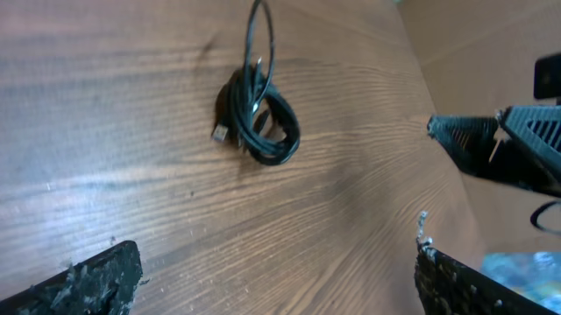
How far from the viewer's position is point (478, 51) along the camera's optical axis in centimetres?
78.0

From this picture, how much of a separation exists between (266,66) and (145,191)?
22.4cm

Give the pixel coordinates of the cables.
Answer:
[259, 118]

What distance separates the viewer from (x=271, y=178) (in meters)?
0.321

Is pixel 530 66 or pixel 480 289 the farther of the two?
pixel 530 66

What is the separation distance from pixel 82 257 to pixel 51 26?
0.171m

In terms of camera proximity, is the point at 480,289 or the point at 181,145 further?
the point at 181,145

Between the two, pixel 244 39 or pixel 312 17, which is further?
pixel 312 17

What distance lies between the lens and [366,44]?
624 millimetres

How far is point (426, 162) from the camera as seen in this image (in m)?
0.680

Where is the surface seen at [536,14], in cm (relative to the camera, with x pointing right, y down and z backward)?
(63.2, -35.8, -70.1)

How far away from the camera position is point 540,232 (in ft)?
2.457

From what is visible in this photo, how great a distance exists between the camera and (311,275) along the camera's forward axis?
1.063 ft

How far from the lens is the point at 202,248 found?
24.4 cm

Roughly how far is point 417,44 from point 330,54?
532 mm

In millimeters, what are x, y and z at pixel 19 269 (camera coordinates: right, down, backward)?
(-152, 65, -165)

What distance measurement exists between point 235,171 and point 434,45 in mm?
828

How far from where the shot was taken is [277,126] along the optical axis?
0.351 meters
